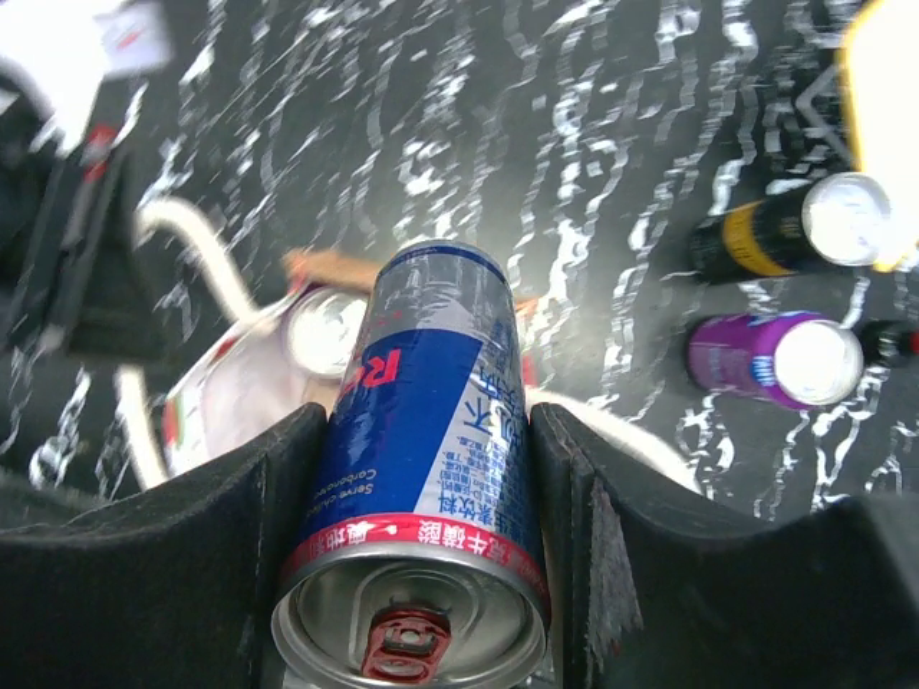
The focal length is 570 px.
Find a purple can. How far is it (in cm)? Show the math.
Pixel: (796, 359)
Opposite edges: (688, 361), (862, 361)
Size in pixels = 862 - 688 = 174 px
Physical size ≈ 11.8 cm
Depth = focal length * physical size / size in pixels = 570 * 11.8 / 174 = 38.7 cm
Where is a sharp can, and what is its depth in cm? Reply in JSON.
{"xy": [822, 226], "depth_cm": 32.2}
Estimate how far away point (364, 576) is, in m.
0.099
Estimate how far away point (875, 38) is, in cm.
32.8
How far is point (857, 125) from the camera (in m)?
0.356
